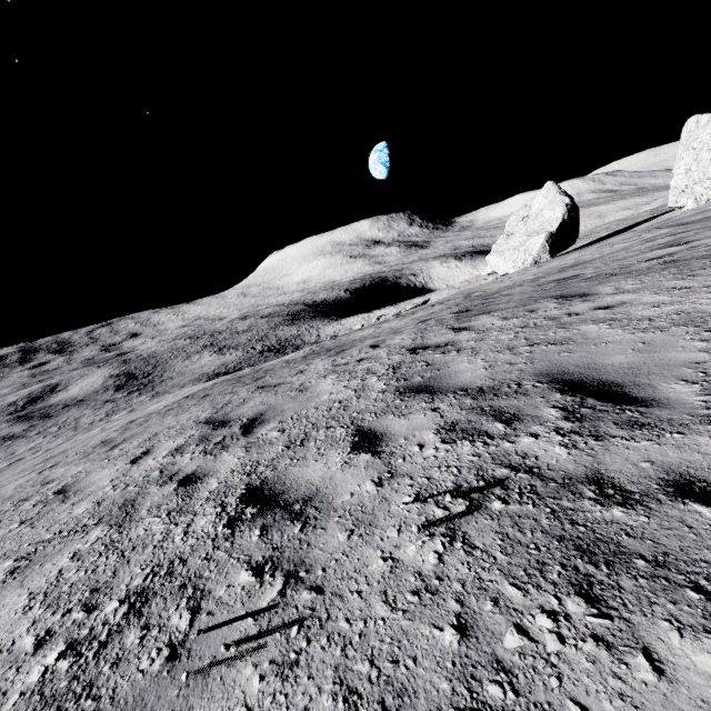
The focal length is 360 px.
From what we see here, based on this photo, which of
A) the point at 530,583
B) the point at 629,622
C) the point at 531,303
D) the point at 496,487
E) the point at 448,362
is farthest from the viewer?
the point at 531,303

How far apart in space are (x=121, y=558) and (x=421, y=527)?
227 centimetres

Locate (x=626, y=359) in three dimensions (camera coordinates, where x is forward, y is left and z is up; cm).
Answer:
(326, -248, -4)

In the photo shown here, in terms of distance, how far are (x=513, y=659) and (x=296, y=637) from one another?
904 millimetres

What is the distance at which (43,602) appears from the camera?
7.93 feet

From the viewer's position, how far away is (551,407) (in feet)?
9.34

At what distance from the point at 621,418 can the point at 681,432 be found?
13.5 inches

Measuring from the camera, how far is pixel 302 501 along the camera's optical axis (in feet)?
8.66

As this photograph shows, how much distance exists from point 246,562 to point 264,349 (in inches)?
2675

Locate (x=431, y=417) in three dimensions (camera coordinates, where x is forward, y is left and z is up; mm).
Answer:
(3373, -722, -585)

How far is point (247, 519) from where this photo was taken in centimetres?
263

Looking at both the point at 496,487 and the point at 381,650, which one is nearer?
the point at 381,650

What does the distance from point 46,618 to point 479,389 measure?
12.3ft

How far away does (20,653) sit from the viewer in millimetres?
1993

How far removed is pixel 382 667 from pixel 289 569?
0.81 metres

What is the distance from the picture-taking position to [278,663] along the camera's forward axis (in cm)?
149

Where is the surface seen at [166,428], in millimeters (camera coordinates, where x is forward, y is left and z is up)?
(7137, 3803, -1461)

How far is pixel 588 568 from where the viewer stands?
1.48m

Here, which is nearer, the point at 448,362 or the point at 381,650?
the point at 381,650

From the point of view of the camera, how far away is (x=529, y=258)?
25.6 meters

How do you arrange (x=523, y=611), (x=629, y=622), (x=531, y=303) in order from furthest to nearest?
(x=531, y=303)
(x=523, y=611)
(x=629, y=622)

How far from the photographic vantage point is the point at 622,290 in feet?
18.1

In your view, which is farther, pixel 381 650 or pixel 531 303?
pixel 531 303
